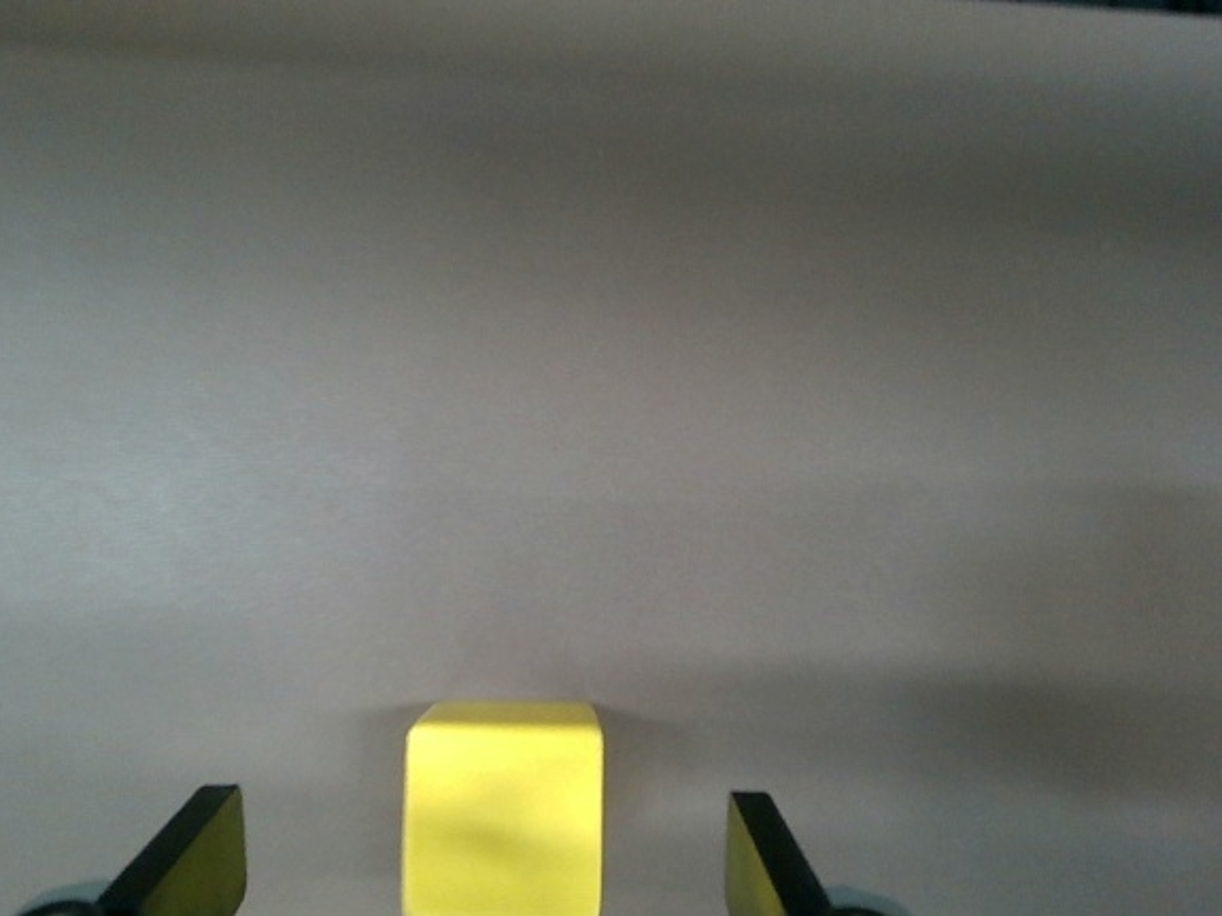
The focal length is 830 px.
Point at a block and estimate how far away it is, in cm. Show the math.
Location: (502, 851)
Endpoints: (404, 815), (602, 815)
Span in the image = 602 - 404 = 198 px
True span: about 4.9 cm
Distance from the camera = focal length * true span / span in the image = 830 * 4.9 / 198 = 20.5 cm
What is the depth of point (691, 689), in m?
0.26
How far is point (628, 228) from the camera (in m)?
0.27
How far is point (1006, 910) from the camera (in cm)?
25.0
